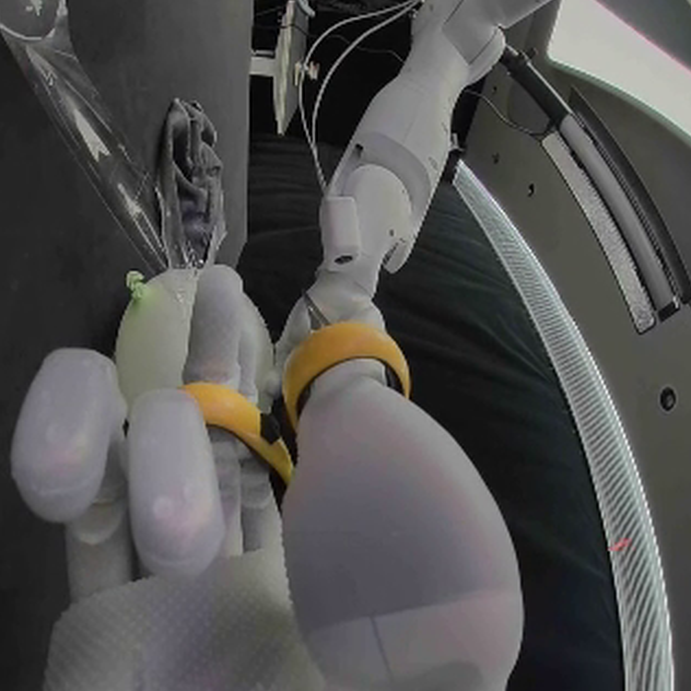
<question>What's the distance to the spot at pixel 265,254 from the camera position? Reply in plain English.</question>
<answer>It's about 1.33 m away.</answer>
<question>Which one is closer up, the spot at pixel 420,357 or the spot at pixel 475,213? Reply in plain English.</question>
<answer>The spot at pixel 420,357, I think.</answer>
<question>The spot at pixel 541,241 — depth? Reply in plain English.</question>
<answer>Approximately 1.68 m.</answer>
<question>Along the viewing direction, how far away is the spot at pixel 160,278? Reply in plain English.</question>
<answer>The camera is 0.21 m from the spot at pixel 160,278.</answer>
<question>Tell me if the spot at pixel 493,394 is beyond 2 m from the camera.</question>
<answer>No.</answer>
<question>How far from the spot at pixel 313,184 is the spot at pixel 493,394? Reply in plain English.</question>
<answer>Best guess: 1.46 m.</answer>
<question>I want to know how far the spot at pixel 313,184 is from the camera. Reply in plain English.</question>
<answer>Roughly 1.88 m.</answer>
